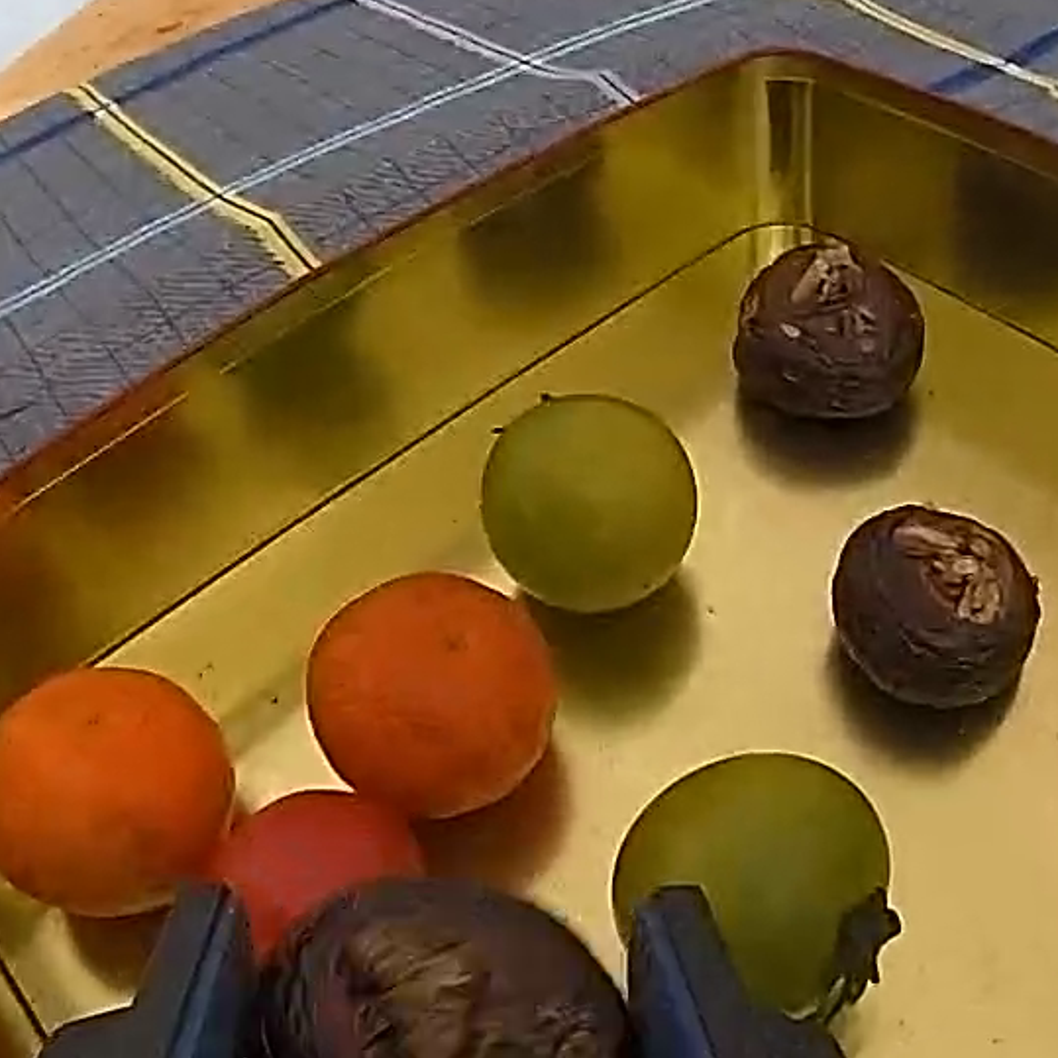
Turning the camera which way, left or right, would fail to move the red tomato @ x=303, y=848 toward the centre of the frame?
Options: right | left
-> right
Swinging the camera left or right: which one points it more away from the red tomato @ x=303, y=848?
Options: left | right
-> right
